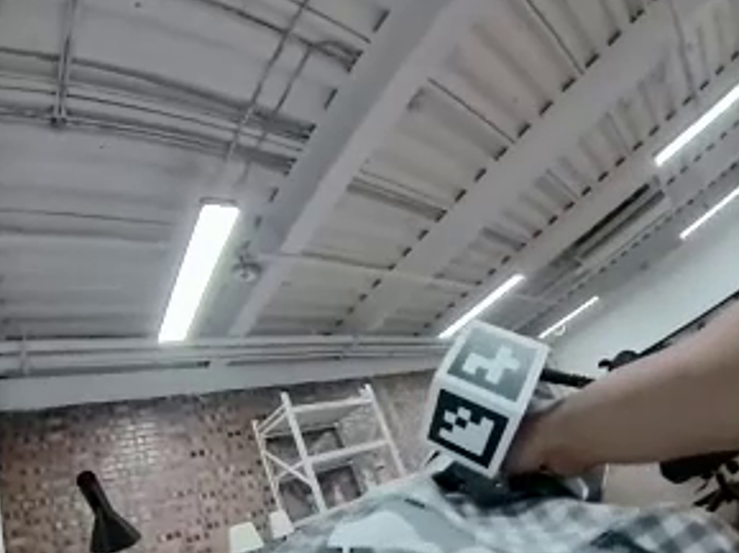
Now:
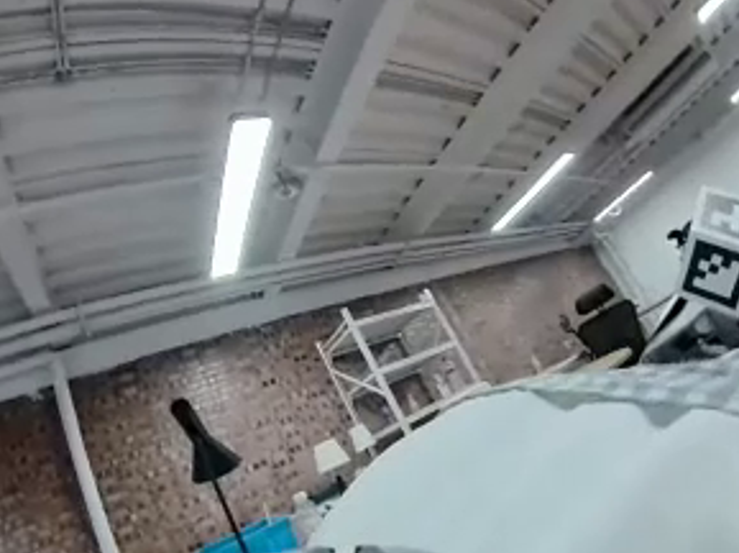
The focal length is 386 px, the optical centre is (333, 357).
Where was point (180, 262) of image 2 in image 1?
[131, 320]
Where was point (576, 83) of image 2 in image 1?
[535, 211]
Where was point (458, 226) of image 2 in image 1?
[409, 328]
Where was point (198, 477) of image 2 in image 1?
[95, 548]
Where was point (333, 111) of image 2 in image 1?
[304, 206]
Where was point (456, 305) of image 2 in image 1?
[396, 403]
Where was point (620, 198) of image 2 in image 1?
[565, 318]
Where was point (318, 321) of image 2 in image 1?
[258, 399]
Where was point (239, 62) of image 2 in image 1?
[223, 147]
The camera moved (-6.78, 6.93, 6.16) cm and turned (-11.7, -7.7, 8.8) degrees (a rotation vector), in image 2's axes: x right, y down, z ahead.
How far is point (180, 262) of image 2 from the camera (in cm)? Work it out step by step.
In image 1: (131, 320)
Lens distortion: too large to triangulate
Depth: about 298.8 cm
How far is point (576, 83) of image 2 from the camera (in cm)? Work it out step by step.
In image 1: (535, 211)
Lens distortion: too large to triangulate
Depth: about 285.2 cm
